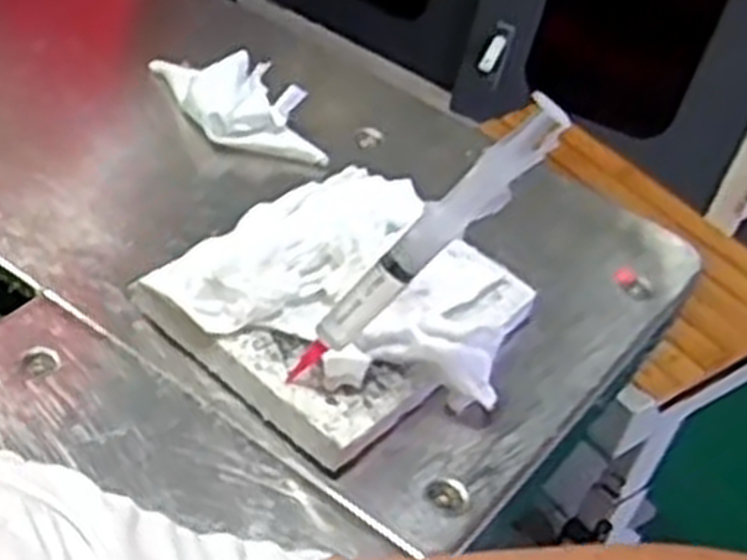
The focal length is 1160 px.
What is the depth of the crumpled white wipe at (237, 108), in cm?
68.6
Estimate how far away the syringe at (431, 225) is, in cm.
48.4
